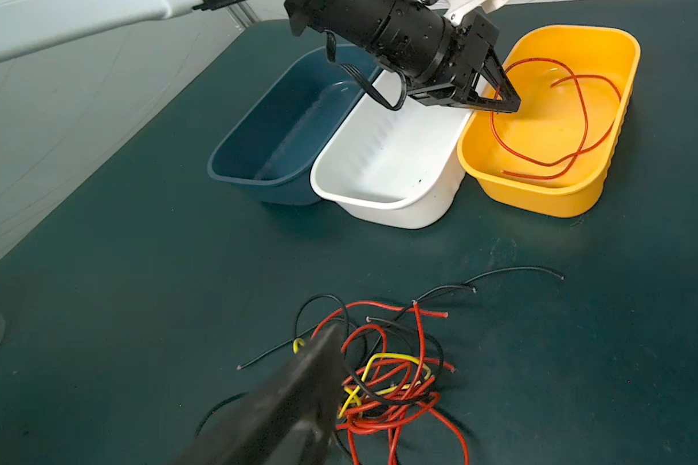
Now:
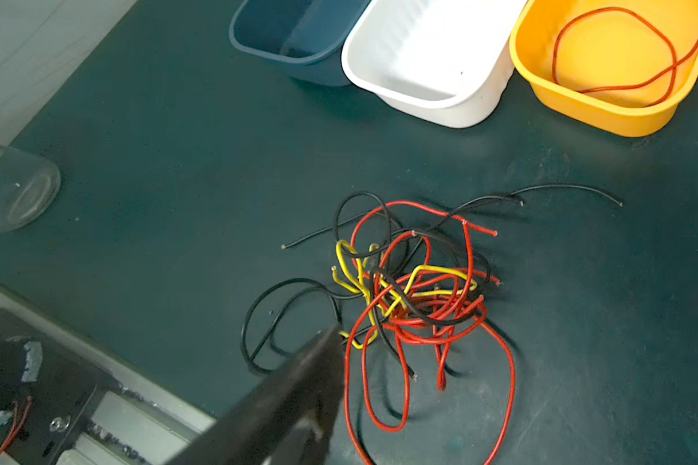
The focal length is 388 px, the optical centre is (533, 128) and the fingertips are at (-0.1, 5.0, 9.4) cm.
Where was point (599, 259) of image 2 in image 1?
[546, 333]
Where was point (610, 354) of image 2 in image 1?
[561, 427]
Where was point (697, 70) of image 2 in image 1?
[606, 150]
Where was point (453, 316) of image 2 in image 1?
[404, 398]
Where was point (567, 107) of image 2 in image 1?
[510, 197]
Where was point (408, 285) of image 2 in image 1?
[362, 379]
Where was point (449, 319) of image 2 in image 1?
[400, 400]
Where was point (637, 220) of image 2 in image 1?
[578, 291]
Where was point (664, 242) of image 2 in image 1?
[603, 308]
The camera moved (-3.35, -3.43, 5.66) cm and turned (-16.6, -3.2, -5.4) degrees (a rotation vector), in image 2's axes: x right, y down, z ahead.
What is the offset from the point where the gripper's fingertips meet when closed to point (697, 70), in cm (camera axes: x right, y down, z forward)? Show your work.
In image 1: (606, 150)
Lens distortion: small
With the camera's turn undone = (606, 150) rotated by (16.6, 3.2, 5.4) degrees = (634, 44)
Parallax in x = 634 - 697 = -63 px
Pixels from centre = 634 - 533 = 101 px
Depth = (focal length * move right - pixels from centre * move ahead) / parallax = (388 * (-3.35) - 101 * 5.66) / (-63) = (-1299.8 - 571.66) / (-63) = -1871.46 / (-63) = 29.7 cm
Right of the camera ≈ 12.5 cm
Down from the camera ≈ -4.2 cm
Offset = (right, down, depth) - fingertips = (12.5, -4.2, 29.7) - (-0.1, 5.0, 9.4) = (12.6, -9.2, 20.3) cm
Would closing now pinch that exact spot? no
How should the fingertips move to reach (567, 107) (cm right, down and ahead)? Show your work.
In image 1: (510, 197)
Lens distortion: small
With the camera's turn undone = (510, 197) rotated by (16.6, 3.2, 5.4) degrees = (531, 82)
Parallax in x = 531 - 567 = -36 px
Pixels from centre = 531 - 533 = -2 px
Depth = (focal length * move right - pixels from centre * move ahead) / parallax = (388 * (-3.35) - (-2) * 5.66) / (-36) = (-1299.8 - (-11.32)) / (-36) = -1288.48 / (-36) = 35.8 cm
Right of the camera = (x - centre x) * depth / focal length = (567 - 533) * 35.8 / 388 = 3.1 cm
Down from the camera = (y - centre y) * depth / focal length = (107 - 128) * 35.8 / 388 = -1.9 cm
Offset = (right, down, depth) - fingertips = (3.1, -1.9, 35.8) - (-0.1, 5.0, 9.4) = (3.2, -6.9, 26.4) cm
Would closing now pinch that exact spot? no
